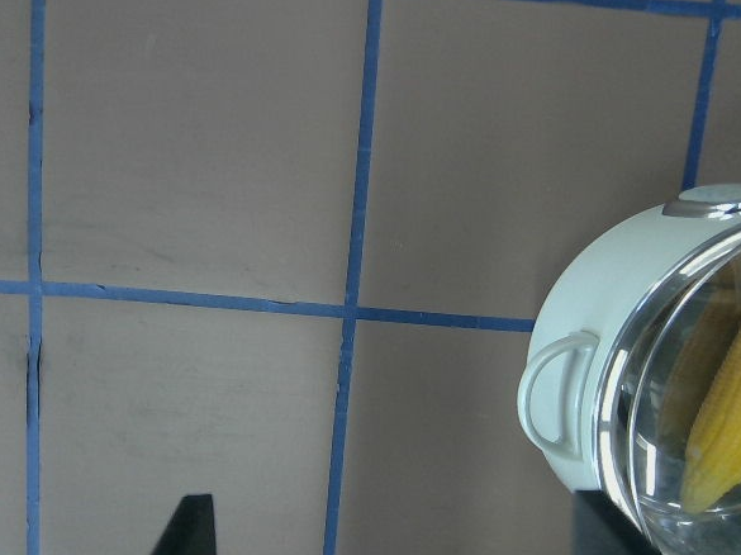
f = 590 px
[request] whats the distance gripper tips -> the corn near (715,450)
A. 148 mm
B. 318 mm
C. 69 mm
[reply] B
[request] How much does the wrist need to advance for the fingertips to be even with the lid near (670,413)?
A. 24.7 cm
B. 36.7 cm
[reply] A
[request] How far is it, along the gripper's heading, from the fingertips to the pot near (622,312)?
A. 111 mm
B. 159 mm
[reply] B
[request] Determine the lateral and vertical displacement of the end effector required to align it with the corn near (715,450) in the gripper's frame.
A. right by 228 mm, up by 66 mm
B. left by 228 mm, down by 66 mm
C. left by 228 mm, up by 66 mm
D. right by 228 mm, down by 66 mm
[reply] D
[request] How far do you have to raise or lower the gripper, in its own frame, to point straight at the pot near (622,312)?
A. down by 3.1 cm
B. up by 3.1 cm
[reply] B
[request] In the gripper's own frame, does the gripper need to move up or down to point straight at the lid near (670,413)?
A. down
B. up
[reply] A
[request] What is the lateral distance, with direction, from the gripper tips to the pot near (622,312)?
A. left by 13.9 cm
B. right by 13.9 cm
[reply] B
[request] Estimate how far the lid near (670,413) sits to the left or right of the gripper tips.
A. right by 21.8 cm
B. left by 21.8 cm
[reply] A
